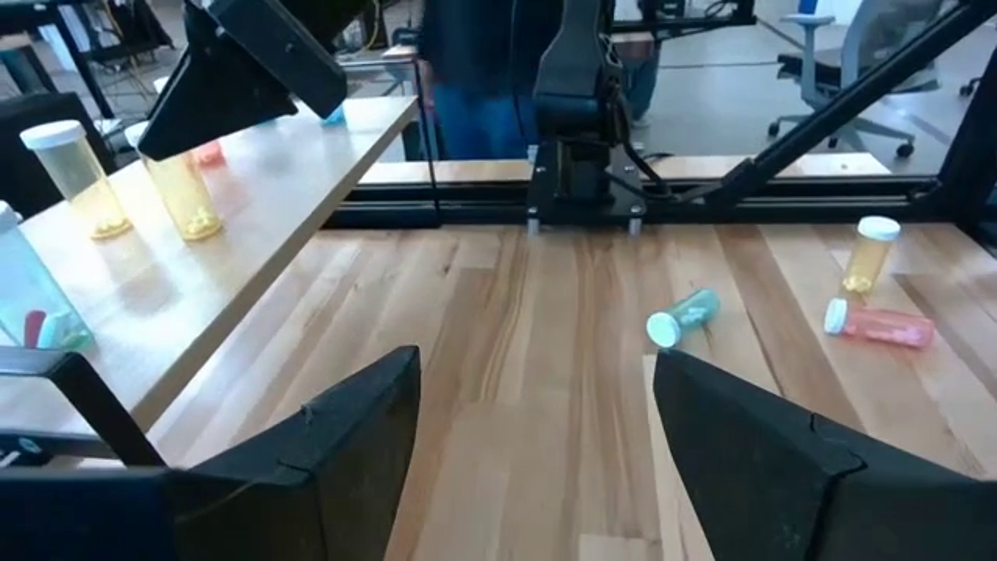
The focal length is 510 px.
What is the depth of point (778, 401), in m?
0.081
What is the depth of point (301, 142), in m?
0.395
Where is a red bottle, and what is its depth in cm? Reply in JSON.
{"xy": [860, 321], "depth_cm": 36.6}
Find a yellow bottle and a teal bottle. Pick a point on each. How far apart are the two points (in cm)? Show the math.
Yellow bottle: at (877, 226), depth ≈ 38.2 cm
Teal bottle: at (694, 310), depth ≈ 38.7 cm
Difference across the image ≈ 15.4 cm
Depth difference = 38.7 - 38.2 = 0.5 cm
Straight-line distance = sqrt(difference across the image^2 + depth difference^2) = sqrt(15.4^2 + 0.5^2) = 15.4 cm
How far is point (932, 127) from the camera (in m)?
2.606
